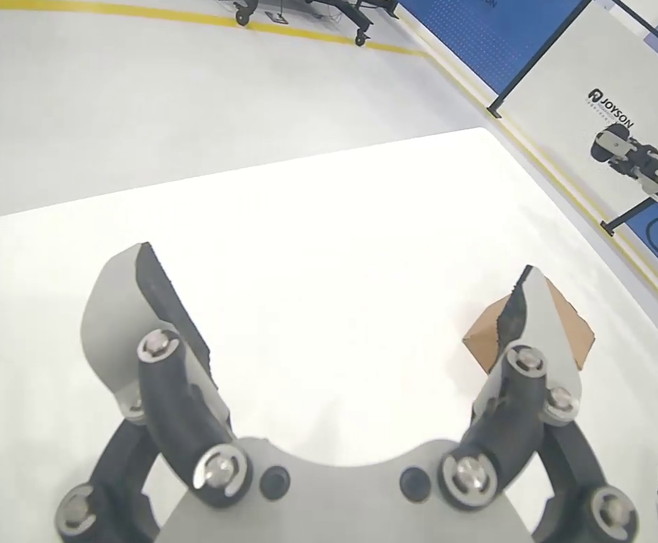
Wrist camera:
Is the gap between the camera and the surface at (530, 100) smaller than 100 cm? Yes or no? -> No
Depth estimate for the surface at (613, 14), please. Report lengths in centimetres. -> 203 cm
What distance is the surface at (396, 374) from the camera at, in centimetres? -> 29 cm
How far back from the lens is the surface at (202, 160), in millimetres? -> 1117 mm
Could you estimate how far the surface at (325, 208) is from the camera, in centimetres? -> 35 cm
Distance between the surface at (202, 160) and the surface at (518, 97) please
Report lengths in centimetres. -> 280 cm
